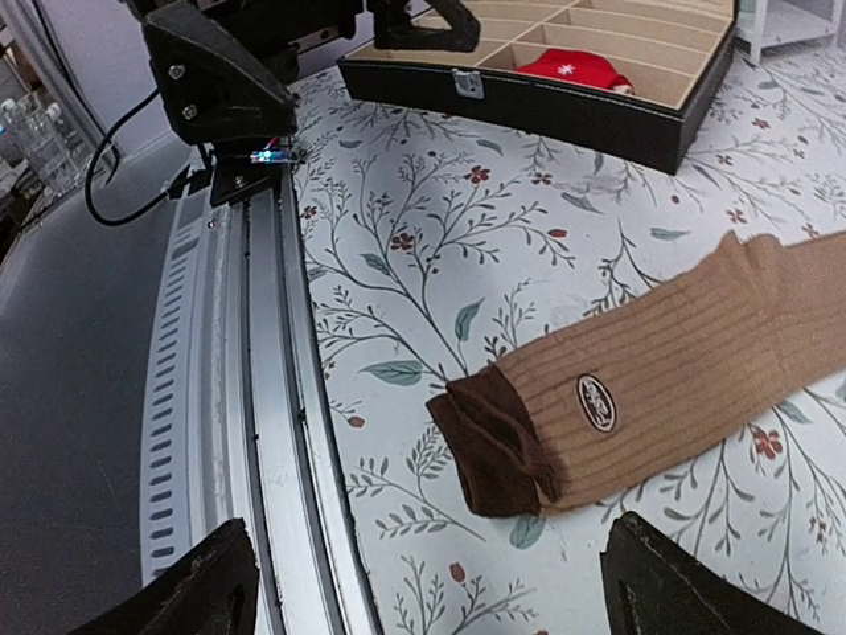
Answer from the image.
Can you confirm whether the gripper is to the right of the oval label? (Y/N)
N
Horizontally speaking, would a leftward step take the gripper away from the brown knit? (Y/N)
Y
